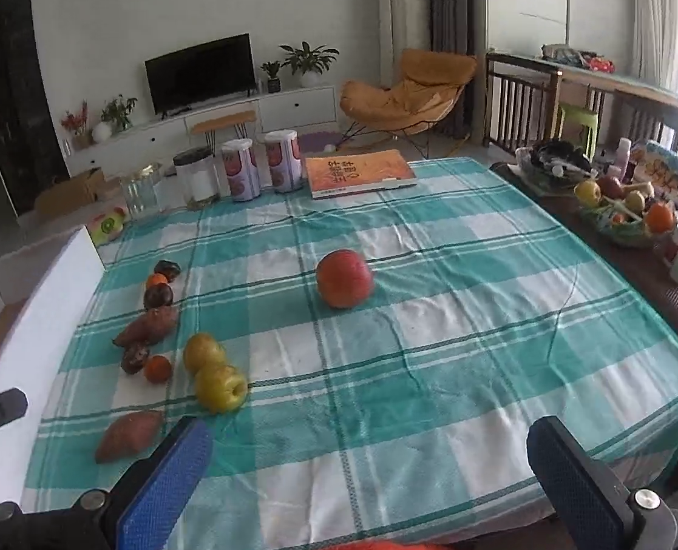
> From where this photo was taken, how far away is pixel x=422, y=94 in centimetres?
Roughly 202.4 centimetres
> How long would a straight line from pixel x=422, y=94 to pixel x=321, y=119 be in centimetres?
Roughly 105.0 centimetres
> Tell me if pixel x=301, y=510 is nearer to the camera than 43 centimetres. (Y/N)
Y
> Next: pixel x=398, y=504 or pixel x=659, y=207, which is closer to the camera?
Pixel x=398, y=504
